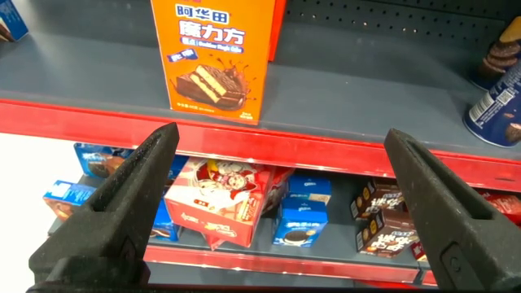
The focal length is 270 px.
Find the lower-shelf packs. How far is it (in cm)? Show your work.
Pixel: (243, 203)
Opposite edges: (180, 171), (260, 214)
Size in pixels = √((260 - 180)² + (214 - 171)²) = 91 px
True size ≈ 15.7 cm
Depth = focal length × true size / size in pixels = 270 × 15.7 / 91 = 46.6 cm
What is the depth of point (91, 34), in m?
0.38
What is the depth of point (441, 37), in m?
0.49
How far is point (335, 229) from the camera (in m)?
0.66
